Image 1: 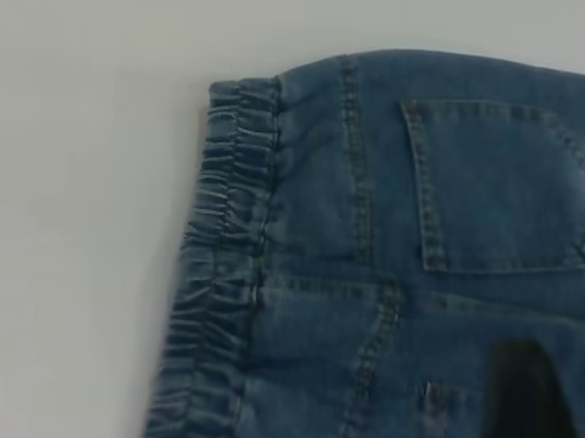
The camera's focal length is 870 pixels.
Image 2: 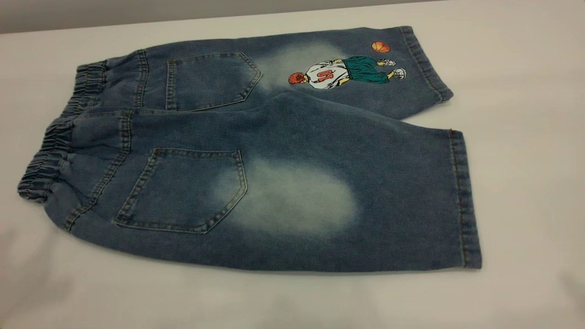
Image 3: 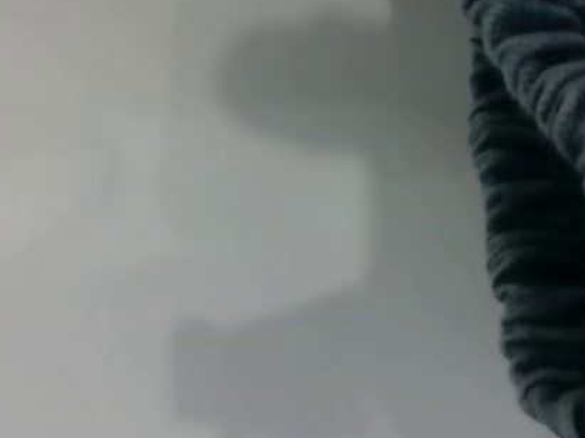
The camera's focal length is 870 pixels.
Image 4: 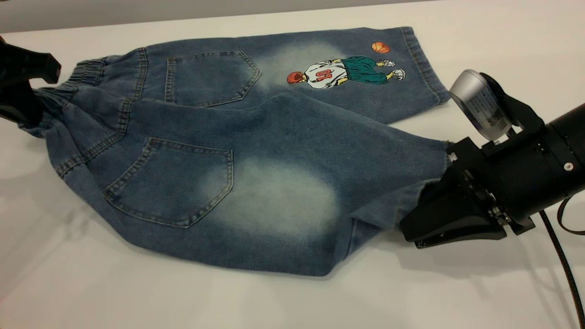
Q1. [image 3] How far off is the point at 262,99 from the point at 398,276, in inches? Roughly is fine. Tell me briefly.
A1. I'd say 2 in.

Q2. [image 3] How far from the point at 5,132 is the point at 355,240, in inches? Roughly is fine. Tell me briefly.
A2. About 3 in apart.

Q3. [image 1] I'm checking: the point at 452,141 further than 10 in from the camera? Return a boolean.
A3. True

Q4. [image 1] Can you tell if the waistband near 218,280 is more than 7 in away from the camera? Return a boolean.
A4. True

